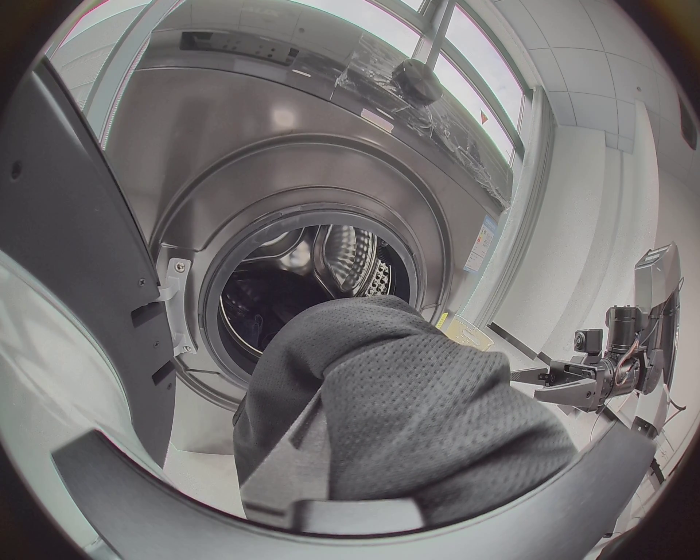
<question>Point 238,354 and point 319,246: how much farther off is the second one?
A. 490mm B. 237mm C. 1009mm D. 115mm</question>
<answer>B</answer>
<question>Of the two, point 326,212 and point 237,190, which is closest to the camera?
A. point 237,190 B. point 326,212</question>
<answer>A</answer>
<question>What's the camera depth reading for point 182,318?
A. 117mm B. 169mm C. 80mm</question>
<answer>B</answer>
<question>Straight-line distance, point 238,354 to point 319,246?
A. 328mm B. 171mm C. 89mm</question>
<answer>A</answer>
